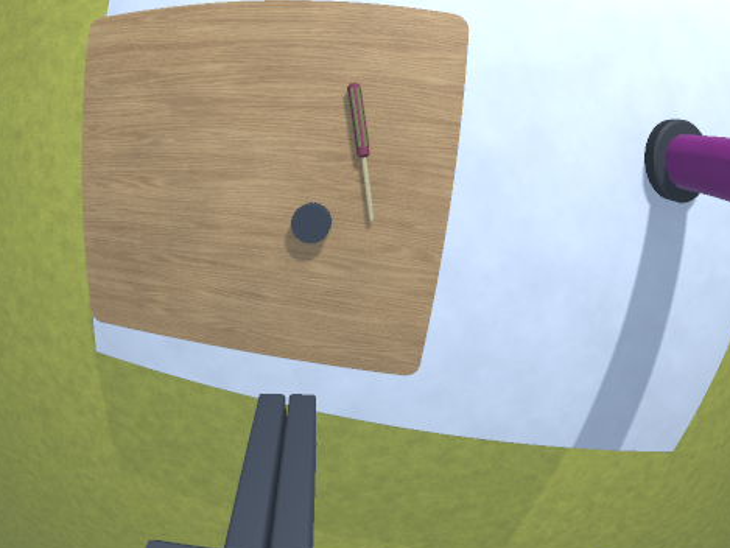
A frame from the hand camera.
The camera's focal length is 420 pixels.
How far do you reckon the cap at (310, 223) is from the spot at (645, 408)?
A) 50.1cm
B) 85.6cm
A
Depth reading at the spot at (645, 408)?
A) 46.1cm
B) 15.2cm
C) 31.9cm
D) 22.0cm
A
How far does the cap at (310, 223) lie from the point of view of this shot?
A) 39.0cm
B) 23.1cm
A
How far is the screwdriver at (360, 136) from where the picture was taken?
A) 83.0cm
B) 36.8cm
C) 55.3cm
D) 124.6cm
B
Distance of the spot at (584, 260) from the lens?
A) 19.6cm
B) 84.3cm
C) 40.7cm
C
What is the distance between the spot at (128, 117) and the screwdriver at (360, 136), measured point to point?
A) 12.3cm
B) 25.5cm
B
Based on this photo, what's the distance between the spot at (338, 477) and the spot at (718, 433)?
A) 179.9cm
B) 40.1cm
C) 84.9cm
A
